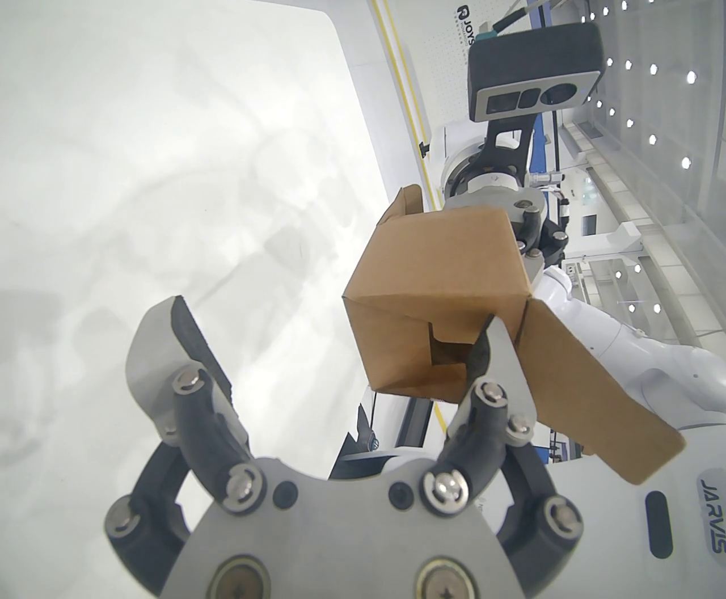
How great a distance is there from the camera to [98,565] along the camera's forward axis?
171 mm

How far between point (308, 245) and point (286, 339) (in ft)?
0.454

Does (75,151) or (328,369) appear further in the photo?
(328,369)

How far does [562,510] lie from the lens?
61mm

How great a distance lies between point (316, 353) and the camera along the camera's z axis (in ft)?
1.324

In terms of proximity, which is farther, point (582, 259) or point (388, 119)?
point (582, 259)

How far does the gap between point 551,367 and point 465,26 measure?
301.9cm

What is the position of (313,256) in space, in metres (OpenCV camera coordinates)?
(-0.050, -0.071, 0.405)

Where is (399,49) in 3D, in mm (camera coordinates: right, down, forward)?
(459, -2217, 2238)

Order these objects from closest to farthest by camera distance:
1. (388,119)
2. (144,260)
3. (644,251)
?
(144,260)
(388,119)
(644,251)

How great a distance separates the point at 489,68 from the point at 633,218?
22.256 feet

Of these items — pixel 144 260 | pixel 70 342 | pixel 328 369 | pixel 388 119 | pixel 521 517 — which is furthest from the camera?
pixel 388 119

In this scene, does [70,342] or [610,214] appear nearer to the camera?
[70,342]

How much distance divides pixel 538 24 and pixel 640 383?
2693mm

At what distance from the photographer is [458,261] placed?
0.129 m

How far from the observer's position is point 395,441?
2.008 meters

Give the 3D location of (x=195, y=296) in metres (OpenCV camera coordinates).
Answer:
(-0.143, -0.007, 0.254)

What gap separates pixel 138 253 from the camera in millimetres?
215

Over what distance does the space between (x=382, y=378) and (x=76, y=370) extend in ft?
0.689

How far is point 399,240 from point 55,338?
23.3cm

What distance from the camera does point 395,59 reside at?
2.271m

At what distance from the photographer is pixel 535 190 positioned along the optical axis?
199 millimetres

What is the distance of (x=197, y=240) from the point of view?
256 millimetres
